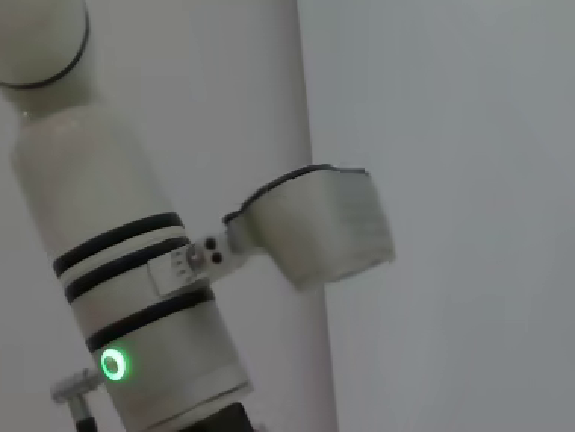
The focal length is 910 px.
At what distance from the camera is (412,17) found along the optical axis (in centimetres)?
74.1

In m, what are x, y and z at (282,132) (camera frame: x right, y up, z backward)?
(-0.005, 0.084, -0.929)

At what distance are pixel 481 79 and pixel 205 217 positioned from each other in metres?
0.324

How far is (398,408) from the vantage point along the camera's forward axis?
78.3cm

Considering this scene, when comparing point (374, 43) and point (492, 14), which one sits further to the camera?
point (374, 43)

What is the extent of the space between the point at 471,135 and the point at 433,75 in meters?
0.066

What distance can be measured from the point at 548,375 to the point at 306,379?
32.9 centimetres

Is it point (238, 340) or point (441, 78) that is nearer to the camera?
point (441, 78)

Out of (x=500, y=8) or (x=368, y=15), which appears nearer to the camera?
(x=500, y=8)

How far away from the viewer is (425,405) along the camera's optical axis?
74.7 cm

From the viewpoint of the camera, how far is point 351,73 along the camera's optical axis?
32.56 inches

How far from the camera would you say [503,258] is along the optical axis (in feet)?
2.135

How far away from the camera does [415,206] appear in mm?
748

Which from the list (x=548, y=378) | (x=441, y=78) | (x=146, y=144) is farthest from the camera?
(x=146, y=144)

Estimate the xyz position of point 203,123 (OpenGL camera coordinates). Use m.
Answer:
(-0.081, 0.089, -0.896)

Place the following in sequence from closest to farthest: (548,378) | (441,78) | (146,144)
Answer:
(548,378)
(441,78)
(146,144)

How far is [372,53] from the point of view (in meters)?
0.795

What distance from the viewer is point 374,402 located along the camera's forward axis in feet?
2.684

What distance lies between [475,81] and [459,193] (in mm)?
83

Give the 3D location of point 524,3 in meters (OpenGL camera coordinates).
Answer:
(0.158, 0.141, -0.623)

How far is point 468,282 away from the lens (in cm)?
68.8

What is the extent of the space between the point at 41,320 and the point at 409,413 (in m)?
0.331

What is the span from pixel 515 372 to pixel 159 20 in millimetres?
478
